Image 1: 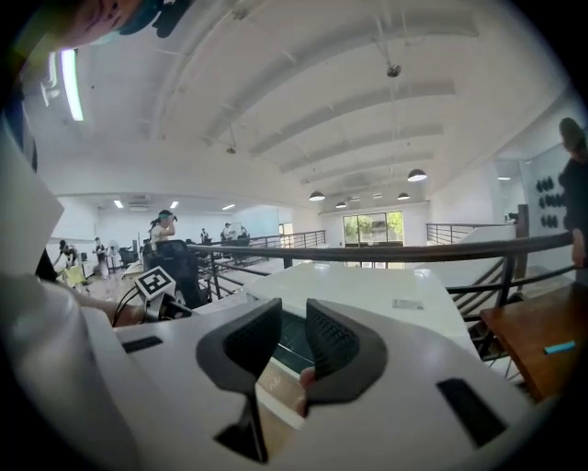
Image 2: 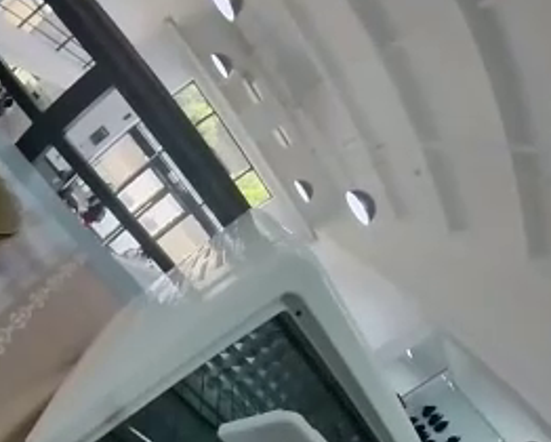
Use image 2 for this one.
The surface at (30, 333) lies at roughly 0.28 m from the camera.
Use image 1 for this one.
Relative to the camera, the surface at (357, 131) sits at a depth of 3.09 m.
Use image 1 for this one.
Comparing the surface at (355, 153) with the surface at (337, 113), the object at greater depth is the surface at (355, 153).
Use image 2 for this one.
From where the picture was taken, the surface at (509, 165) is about 3.21 m away.
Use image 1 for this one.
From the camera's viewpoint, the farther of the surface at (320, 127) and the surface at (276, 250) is the surface at (320, 127).
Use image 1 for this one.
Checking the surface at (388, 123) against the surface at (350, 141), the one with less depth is the surface at (388, 123).
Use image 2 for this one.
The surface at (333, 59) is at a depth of 5.10 m.
